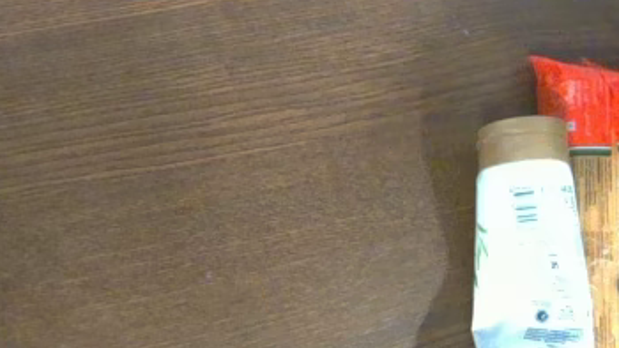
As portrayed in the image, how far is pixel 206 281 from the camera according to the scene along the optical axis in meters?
0.336

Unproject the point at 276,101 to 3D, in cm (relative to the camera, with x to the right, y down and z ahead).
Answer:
(-2.2, -4.6, 36.7)

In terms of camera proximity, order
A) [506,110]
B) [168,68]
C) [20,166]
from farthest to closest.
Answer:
[506,110] → [168,68] → [20,166]

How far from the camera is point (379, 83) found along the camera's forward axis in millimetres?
380

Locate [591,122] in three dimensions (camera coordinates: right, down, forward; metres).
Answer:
(0.164, -0.029, 0.362)

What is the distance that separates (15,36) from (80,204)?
119 mm

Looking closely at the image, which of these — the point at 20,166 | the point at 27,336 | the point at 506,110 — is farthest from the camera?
the point at 506,110

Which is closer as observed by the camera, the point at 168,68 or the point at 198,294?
the point at 198,294

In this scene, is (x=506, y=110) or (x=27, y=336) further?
(x=506, y=110)

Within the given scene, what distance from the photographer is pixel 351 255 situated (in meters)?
0.353

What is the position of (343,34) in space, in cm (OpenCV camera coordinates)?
(2.1, -9.0, 38.5)

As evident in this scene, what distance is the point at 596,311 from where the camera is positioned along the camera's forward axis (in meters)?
0.333

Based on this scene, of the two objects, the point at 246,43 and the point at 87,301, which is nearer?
the point at 87,301

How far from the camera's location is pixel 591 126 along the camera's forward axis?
1.185 ft

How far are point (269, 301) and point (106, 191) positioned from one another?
11.9 centimetres

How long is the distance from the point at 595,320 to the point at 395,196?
128 millimetres

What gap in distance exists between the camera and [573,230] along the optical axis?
33.6 cm

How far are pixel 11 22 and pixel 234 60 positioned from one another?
0.146 metres

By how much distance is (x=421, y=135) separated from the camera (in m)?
0.377

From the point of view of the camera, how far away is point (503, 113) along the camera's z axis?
389 mm

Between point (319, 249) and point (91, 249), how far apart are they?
13.7 cm

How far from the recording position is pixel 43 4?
35.9 cm

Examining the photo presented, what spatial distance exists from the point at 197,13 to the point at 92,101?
0.089 m
